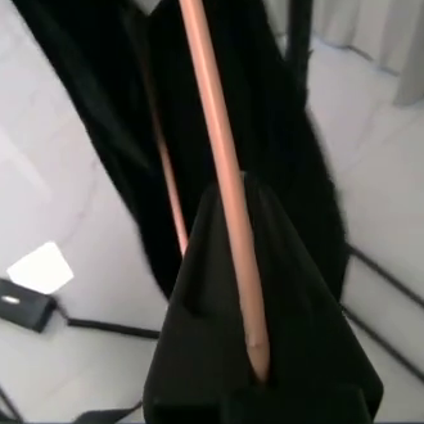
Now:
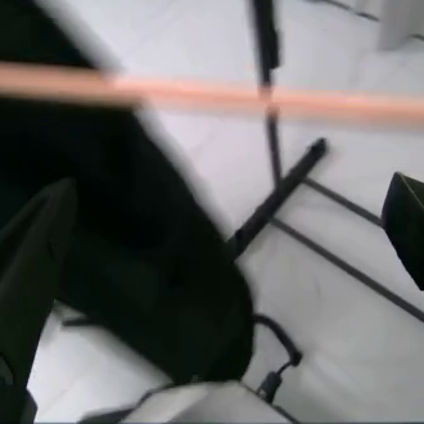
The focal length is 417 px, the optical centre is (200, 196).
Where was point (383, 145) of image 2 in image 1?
[388, 196]
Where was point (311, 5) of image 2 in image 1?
[338, 52]
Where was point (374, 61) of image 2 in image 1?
[390, 113]
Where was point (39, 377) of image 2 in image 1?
[39, 370]
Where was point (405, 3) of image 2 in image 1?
out of view
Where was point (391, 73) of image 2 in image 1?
[404, 128]
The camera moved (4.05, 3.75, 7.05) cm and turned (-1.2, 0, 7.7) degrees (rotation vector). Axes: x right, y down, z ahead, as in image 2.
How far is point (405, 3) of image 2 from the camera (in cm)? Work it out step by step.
In image 1: out of view, so can't triangulate
Estimated depth ≈ 116.9 cm
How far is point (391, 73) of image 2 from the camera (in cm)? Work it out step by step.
In image 1: (404, 128)
Lens distortion: small
Without the rotation = (404, 128) rotated by (1.2, 0, -7.7) degrees = (393, 92)
Shift in y = 92 − 73 = 19 px
Pixels from centre = 92 − 196 = -104 px
Depth = (focal length × move down − pixels from centre × move ahead) / shift = (417 × 3.75 − (-104) × 7.05) / 19 = (1563.75 − (-733.2)) / 19 = 2296.95 / 19 = 120.9 cm
